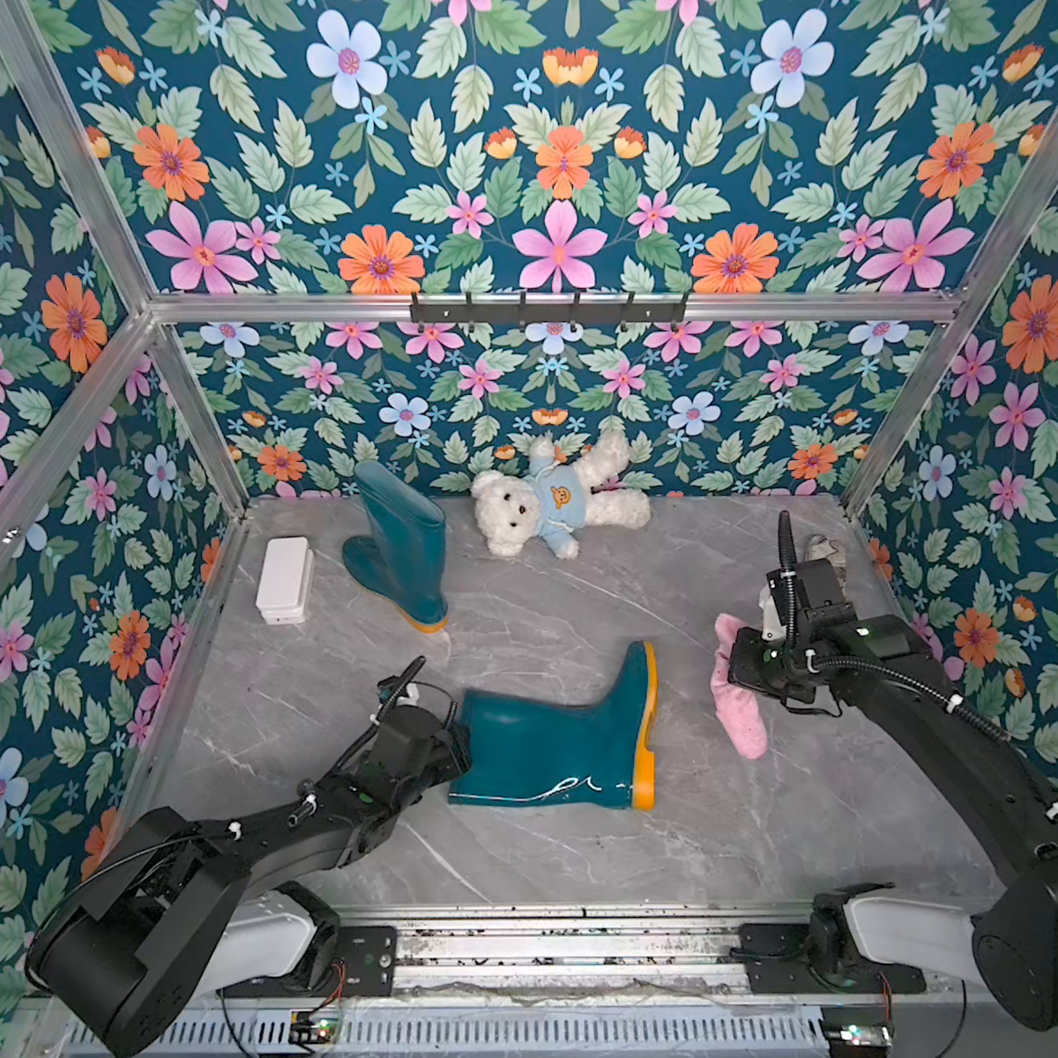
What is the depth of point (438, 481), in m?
1.234
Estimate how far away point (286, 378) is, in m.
1.053
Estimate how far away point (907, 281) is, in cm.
93.7
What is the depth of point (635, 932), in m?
0.780
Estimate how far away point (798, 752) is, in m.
0.919
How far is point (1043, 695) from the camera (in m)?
0.843
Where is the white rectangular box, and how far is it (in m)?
(285, 581), 1.049 m
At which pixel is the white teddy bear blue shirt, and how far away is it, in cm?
(558, 496), 112.3 cm
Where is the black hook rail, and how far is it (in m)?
(469, 312), 0.936 m
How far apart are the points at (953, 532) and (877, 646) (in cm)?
58.8
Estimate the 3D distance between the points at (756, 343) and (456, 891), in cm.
90.6
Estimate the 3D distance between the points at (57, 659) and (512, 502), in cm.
67.0
